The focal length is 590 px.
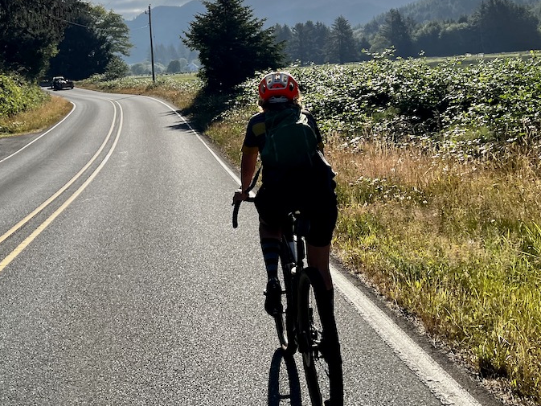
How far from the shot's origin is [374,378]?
4336mm

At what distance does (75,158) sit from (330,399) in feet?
56.6

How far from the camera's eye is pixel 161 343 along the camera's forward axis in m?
4.97

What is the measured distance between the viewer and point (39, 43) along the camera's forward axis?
4477 centimetres

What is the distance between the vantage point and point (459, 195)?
8728mm

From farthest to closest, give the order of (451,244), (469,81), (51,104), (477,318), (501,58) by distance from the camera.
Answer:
(51,104), (501,58), (469,81), (451,244), (477,318)

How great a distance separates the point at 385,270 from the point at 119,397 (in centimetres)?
340

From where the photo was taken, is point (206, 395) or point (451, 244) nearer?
point (206, 395)

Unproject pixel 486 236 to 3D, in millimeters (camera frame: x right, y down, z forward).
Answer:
(2375, 359, 7025)

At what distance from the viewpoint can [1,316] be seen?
5594 mm

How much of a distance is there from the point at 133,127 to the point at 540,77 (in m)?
19.3

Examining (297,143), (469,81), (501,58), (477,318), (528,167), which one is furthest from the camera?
(501,58)

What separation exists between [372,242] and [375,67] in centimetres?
1699

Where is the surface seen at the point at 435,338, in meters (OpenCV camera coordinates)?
(1.27, 1.06, 4.93)

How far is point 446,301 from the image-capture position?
17.5 ft

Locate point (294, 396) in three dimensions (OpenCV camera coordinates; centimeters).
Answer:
(14, 130, 411)

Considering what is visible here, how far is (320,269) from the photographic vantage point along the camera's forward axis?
3.84 meters

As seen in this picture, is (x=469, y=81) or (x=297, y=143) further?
(x=469, y=81)

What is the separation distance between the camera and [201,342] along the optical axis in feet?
16.4

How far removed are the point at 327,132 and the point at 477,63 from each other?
608 centimetres

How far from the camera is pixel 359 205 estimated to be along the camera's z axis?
9491 mm

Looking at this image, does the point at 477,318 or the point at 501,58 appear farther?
the point at 501,58

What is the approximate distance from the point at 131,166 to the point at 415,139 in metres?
7.86
